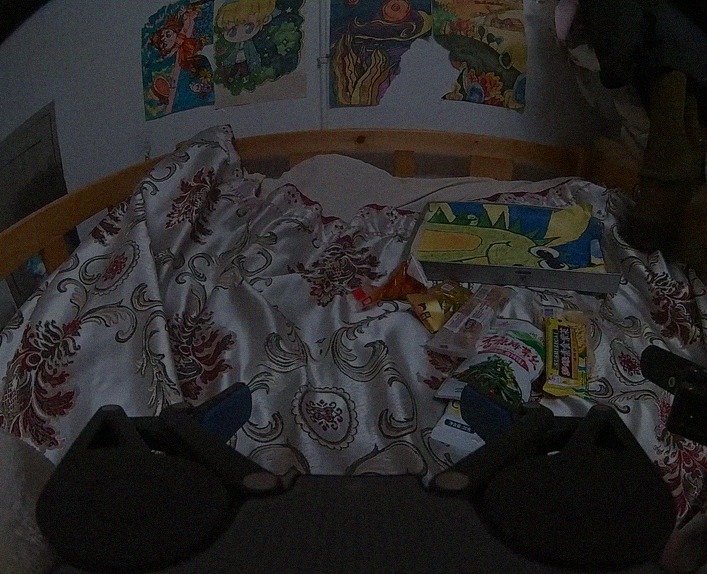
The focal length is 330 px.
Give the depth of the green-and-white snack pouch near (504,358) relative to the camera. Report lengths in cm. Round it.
30
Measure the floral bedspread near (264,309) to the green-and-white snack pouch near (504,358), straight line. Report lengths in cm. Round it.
26
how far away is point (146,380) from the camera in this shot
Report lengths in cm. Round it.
24
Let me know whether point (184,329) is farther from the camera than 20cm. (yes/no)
Yes.
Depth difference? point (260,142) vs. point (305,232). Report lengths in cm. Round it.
14
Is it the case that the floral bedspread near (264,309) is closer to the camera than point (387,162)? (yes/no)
Yes.
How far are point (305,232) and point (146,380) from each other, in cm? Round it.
42
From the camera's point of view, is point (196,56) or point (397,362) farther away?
point (196,56)
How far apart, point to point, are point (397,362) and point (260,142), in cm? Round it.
68
